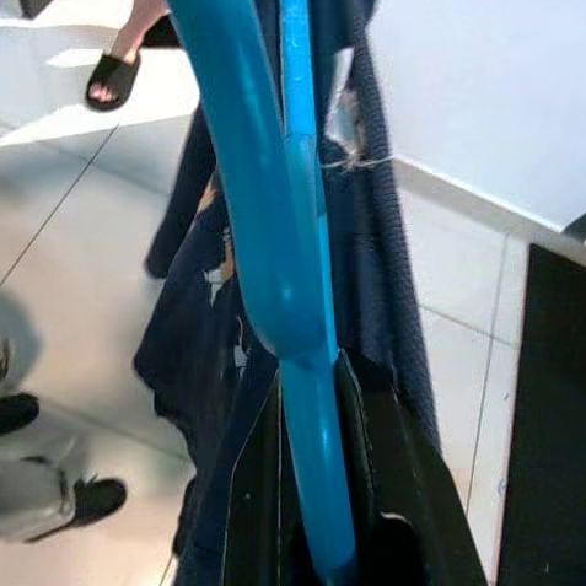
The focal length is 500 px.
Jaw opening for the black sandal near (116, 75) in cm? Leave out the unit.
9.0
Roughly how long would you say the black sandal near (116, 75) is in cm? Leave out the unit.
13.1
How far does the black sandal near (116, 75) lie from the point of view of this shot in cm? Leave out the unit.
118.3
